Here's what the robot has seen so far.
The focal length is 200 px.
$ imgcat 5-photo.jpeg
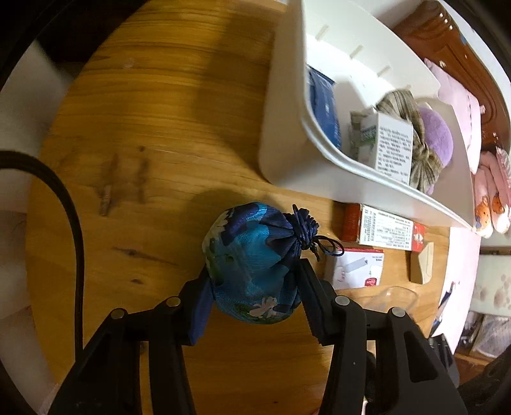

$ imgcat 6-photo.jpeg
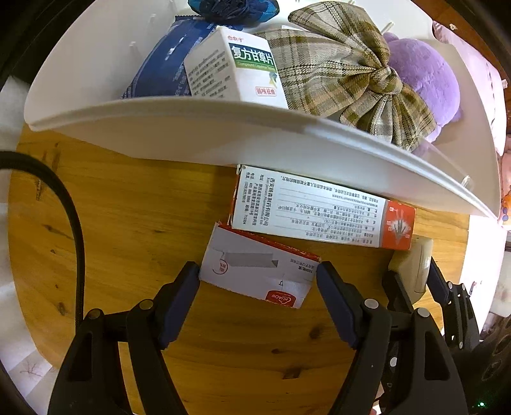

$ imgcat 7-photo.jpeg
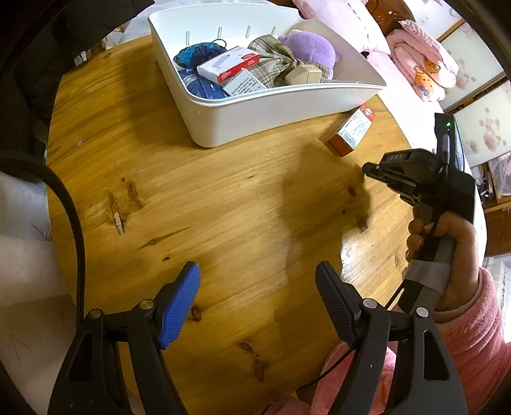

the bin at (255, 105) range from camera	15.1 cm
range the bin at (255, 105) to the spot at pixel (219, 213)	11.0 cm
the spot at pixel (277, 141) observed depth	23.0 cm
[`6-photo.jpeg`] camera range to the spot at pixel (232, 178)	13.0 cm
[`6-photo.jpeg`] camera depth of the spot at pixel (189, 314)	12.7 cm
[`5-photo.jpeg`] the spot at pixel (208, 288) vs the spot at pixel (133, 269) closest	the spot at pixel (208, 288)
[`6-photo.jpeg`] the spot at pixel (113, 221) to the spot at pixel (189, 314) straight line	9.0 cm
